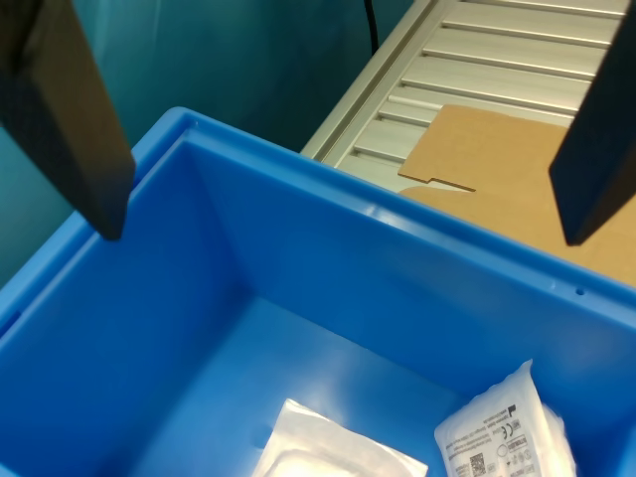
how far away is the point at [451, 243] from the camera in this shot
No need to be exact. ~22 centimetres.
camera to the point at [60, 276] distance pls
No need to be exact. ~23 centimetres.
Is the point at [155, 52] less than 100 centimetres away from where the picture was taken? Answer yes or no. Yes.
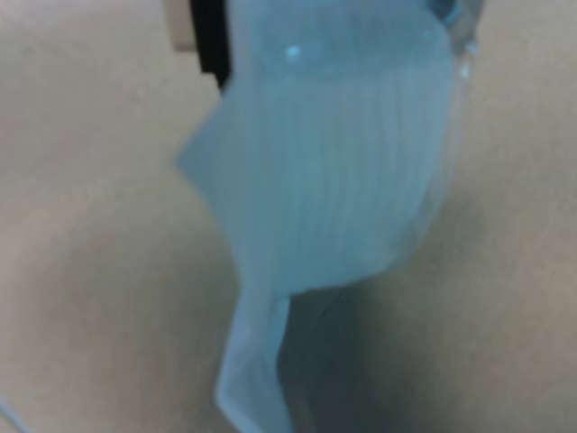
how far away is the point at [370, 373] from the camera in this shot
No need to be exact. ~11 centimetres.
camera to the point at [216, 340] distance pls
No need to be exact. ~11 centimetres.
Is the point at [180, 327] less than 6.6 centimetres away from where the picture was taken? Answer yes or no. No.
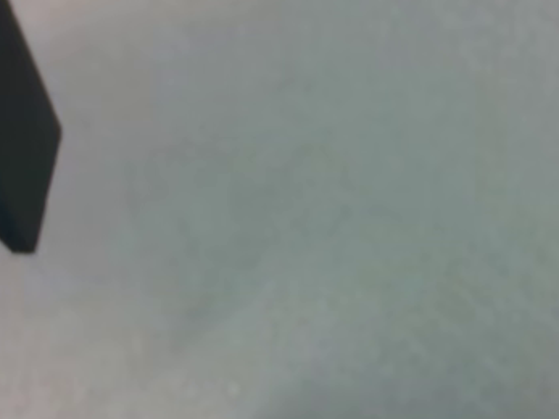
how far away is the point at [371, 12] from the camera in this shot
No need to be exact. ~22 centimetres.
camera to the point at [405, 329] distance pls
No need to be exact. ~16 centimetres.
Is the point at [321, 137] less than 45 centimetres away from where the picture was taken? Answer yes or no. Yes.
